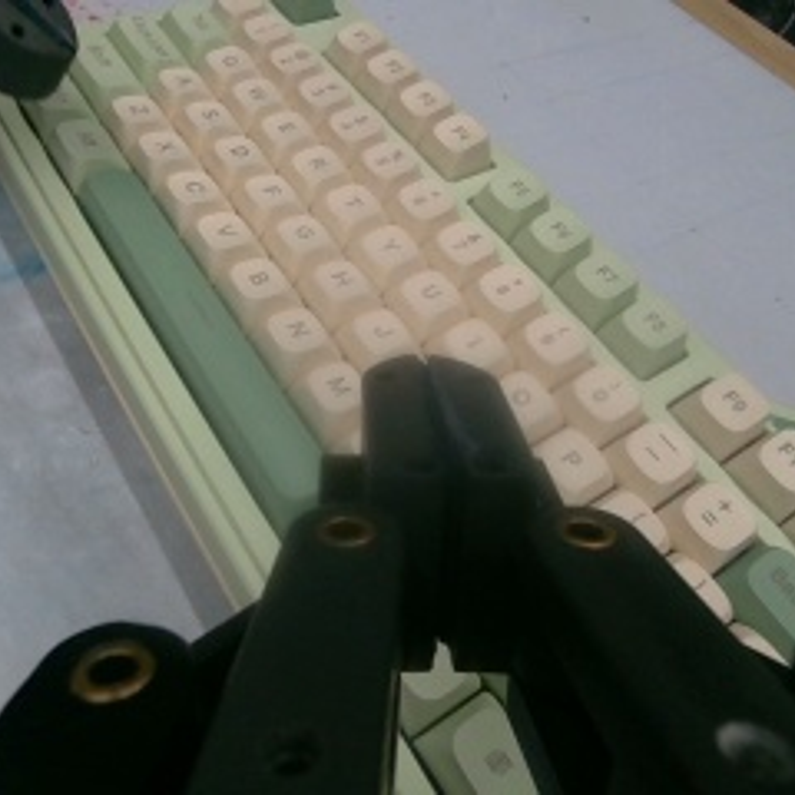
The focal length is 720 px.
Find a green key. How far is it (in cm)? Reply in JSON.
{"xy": [269, 442], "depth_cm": 15.9}
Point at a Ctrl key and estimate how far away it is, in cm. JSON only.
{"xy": [468, 750], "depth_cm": 12.8}
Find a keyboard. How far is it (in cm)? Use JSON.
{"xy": [293, 226], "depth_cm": 19.6}
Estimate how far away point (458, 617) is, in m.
0.079
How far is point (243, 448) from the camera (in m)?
0.160
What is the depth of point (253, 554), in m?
0.150
